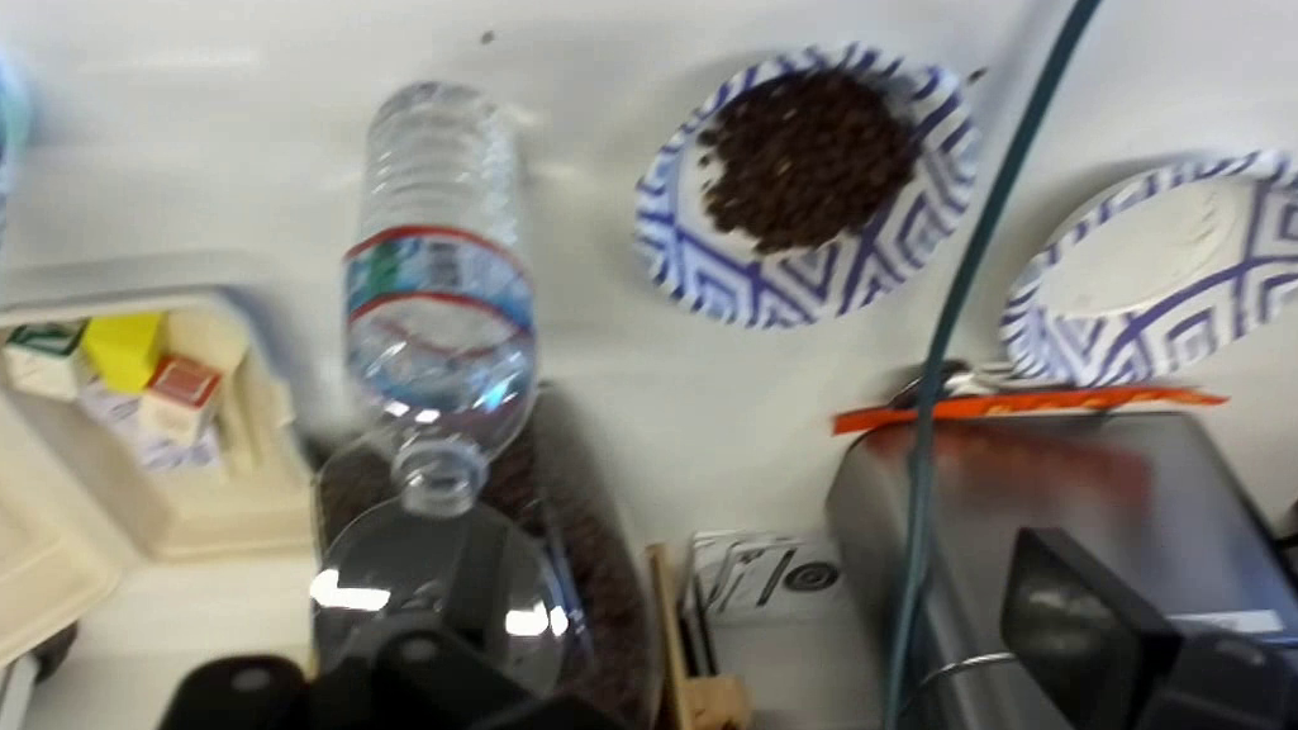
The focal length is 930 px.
If a slot were cut just big enough for the blue-and-white paper bowl at (784, 289) to pass through lying flat, could the yellow block at (120, 337) also pass through it?
yes
Would someone be mistaken to describe the yellow block at (120, 337) as bigger than the blue-and-white paper bowl at (784, 289)?
yes
